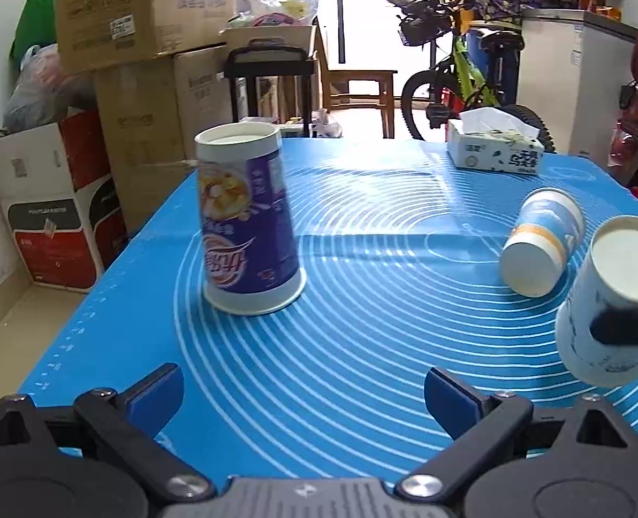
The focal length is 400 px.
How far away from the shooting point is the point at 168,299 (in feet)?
0.996

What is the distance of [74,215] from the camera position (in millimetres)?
896

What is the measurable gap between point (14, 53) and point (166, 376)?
133.2 cm

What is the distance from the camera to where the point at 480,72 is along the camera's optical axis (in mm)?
1098

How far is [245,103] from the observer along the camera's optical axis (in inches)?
45.29

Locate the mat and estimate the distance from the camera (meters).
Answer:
[360, 353], 0.253 meters

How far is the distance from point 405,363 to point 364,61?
310.6 centimetres

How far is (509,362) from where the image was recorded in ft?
0.778

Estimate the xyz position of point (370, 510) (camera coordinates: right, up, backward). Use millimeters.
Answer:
(8, -38, -52)

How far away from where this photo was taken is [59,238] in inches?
37.23

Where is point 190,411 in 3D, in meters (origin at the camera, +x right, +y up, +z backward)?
(-0.075, -0.089, -0.214)

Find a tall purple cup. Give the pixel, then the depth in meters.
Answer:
[248, 225], 0.256 meters

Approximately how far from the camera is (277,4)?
77.9 cm

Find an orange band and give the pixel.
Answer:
[546, 236]

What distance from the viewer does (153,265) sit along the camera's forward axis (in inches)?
13.53

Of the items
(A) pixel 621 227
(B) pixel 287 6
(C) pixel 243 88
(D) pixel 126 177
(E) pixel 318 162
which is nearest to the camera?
(A) pixel 621 227

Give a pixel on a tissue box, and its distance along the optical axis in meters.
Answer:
(494, 153), 0.514 meters

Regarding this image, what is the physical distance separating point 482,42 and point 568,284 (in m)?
0.861

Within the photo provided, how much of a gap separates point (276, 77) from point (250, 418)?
4.923 ft

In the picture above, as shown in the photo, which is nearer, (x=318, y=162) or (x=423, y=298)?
(x=423, y=298)

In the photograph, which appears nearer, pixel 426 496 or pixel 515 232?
pixel 426 496
